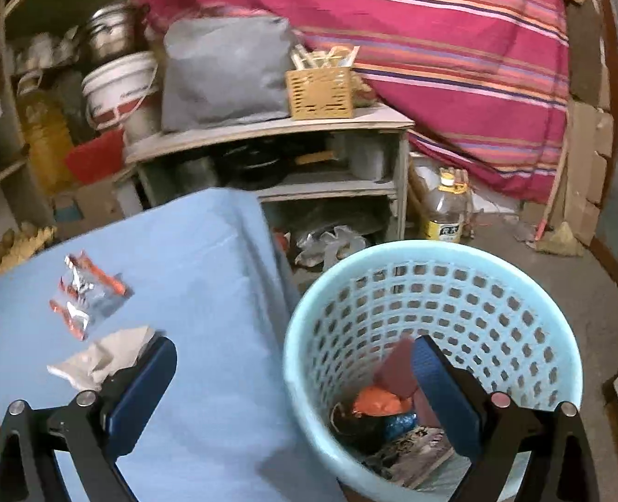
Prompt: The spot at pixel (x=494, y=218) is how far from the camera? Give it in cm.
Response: 123.0

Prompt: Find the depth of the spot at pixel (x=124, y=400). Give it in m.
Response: 0.060

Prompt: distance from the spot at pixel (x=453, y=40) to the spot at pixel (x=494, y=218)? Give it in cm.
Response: 88.1

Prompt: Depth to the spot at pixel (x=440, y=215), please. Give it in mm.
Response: 928

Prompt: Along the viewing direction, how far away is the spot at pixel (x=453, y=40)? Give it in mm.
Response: 713

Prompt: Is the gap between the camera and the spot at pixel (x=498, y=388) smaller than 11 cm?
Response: no

